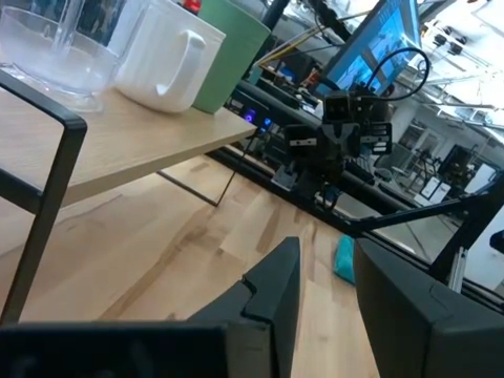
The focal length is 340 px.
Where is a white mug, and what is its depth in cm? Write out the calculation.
Location: (164, 68)
Edge pixels: (132, 41), (205, 76)
Apparent span = √((205 - 132)² + (76 - 41)²) = 81 px
Physical span ≈ 7.2 cm
Depth = focal length · physical span / apparent span = 340 · 7.2 / 81 = 30.2 cm
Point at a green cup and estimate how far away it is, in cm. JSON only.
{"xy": [246, 32], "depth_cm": 41.2}
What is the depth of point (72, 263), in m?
0.279
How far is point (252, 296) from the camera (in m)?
0.067
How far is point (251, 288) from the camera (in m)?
0.071
